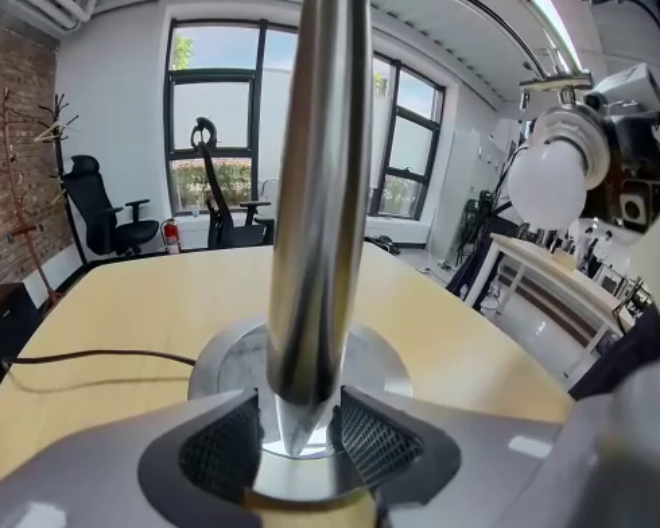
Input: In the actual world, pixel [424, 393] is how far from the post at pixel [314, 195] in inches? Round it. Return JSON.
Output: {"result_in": 7}
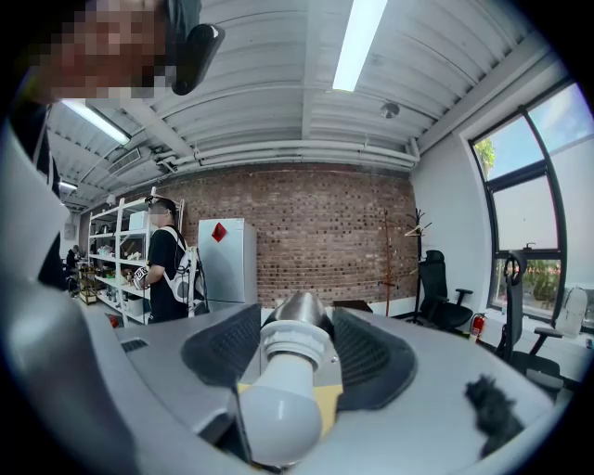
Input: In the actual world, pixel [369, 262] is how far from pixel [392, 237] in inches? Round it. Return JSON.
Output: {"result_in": 22}
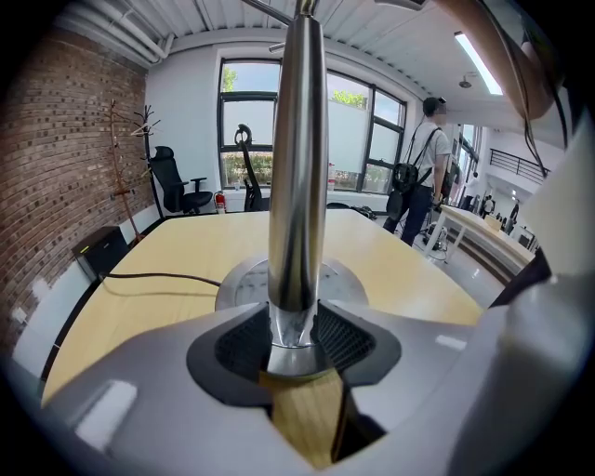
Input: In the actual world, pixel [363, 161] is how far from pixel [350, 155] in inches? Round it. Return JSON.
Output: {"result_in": 12}
